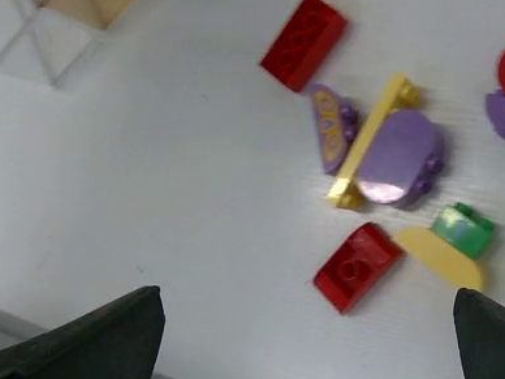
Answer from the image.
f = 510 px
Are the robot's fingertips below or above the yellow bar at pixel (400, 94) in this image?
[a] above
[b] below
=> [b] below
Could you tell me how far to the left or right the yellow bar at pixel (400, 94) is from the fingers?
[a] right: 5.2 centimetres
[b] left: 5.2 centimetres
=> [a] right: 5.2 centimetres
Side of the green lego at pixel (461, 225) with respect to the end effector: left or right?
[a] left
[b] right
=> [b] right
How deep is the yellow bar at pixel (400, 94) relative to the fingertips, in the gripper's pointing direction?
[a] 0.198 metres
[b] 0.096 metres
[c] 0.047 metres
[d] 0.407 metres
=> [a] 0.198 metres
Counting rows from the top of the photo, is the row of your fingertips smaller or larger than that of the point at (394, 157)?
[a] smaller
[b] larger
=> [b] larger
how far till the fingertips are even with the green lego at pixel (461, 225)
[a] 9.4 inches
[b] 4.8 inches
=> [b] 4.8 inches
